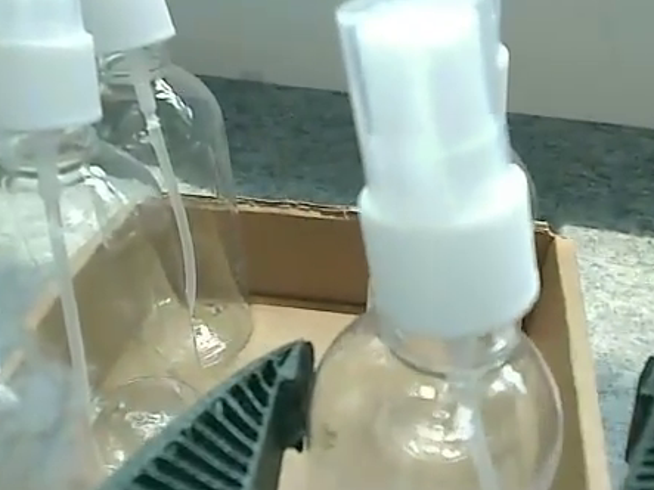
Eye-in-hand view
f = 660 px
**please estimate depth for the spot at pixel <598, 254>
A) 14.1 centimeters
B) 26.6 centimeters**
B

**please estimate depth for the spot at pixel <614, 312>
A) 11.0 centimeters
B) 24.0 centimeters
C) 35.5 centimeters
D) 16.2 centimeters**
B

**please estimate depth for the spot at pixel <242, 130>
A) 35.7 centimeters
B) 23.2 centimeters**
A

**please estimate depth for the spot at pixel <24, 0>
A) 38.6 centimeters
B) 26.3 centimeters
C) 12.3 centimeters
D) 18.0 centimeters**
C

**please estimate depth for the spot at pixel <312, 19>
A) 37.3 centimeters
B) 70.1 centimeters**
A

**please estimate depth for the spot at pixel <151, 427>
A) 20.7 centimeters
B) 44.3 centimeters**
A

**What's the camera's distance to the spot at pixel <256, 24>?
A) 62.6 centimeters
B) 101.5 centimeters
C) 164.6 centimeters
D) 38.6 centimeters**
D

